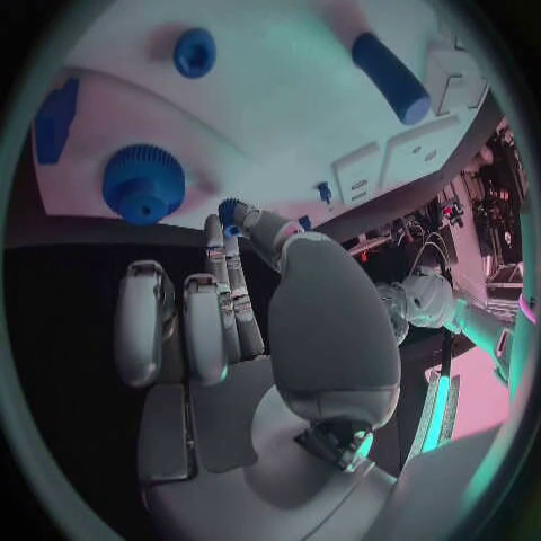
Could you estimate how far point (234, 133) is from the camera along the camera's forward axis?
0.253 feet

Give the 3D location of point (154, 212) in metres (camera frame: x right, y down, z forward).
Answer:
(-0.077, -0.032, 0.086)

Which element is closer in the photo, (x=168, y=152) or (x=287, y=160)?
(x=168, y=152)

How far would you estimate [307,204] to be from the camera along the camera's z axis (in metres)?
0.207

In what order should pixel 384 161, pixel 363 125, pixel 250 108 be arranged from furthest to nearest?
pixel 384 161
pixel 363 125
pixel 250 108

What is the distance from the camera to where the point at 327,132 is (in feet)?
0.301

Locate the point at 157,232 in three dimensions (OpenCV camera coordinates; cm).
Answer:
(-13.7, -3.8, 16.0)

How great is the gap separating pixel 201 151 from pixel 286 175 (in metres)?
0.084

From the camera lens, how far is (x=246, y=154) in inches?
3.78

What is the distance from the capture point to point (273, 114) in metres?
0.070

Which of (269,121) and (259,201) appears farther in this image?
(259,201)

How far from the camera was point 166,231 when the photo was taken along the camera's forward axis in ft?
0.543

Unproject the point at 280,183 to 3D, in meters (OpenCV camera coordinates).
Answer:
(0.014, -0.071, 0.145)

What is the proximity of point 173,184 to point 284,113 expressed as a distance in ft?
0.256

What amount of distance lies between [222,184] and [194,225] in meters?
0.071

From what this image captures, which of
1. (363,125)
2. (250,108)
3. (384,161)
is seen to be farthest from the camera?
(384,161)

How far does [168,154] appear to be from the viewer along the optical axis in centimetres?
7.2

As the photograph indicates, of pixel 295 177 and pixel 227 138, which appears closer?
pixel 227 138

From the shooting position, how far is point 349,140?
103mm

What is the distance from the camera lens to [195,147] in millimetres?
77

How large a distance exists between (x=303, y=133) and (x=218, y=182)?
75 mm
